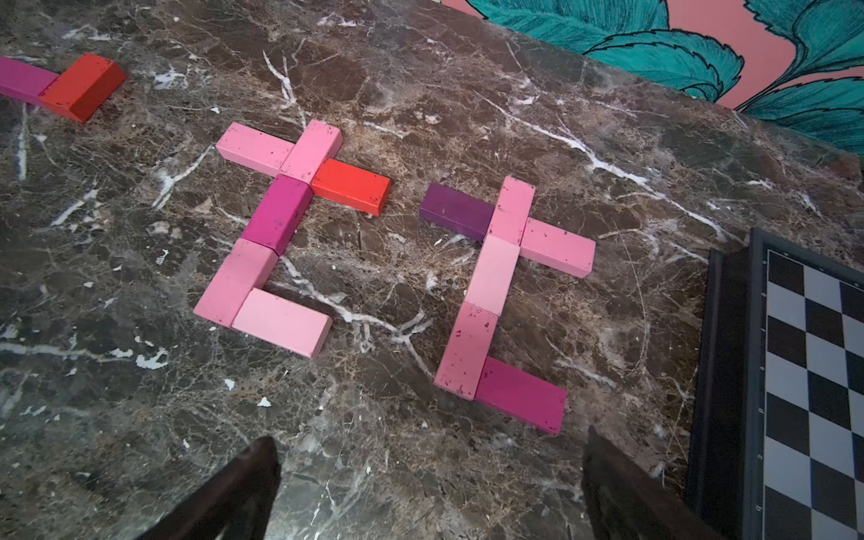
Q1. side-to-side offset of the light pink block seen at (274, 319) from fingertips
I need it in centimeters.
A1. 11.0 to the left

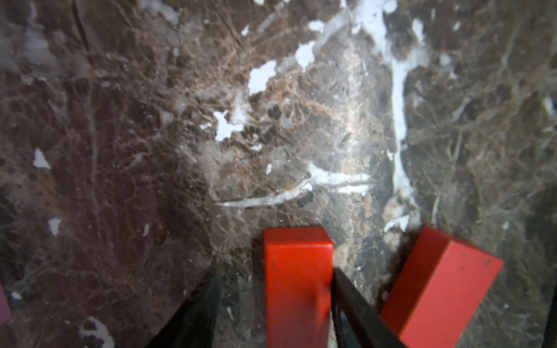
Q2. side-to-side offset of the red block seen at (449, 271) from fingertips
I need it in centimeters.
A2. 7.7 to the right

